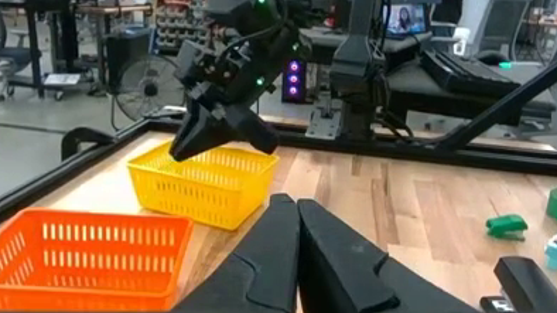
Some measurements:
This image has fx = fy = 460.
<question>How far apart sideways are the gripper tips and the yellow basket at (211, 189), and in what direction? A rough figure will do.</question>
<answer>6 centimetres to the left.</answer>
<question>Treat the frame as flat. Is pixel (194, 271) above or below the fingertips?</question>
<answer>Below.</answer>
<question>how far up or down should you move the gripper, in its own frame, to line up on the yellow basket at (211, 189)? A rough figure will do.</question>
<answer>17 centimetres down.</answer>
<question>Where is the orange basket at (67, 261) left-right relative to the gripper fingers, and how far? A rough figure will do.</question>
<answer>18 centimetres to the left.</answer>
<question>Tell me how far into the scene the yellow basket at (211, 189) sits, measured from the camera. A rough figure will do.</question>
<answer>51 centimetres.</answer>
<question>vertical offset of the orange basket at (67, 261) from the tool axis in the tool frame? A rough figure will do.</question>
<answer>19 centimetres down.</answer>
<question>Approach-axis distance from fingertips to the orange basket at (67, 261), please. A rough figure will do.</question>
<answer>26 centimetres.</answer>
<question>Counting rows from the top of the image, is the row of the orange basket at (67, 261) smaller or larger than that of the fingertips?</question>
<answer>Larger.</answer>
